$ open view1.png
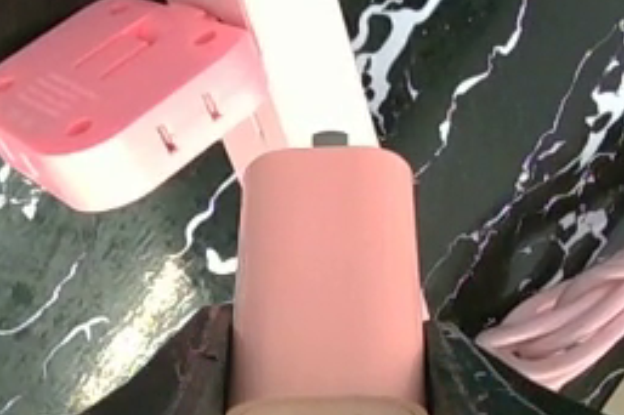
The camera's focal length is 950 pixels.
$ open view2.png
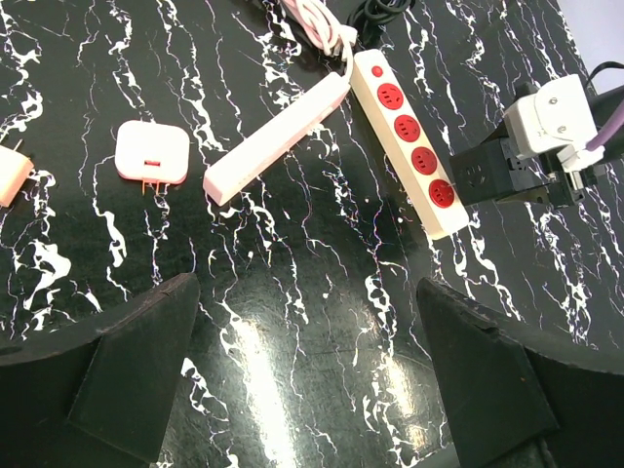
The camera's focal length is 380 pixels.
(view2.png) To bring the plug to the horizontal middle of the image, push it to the right.
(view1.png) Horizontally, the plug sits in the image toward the left.
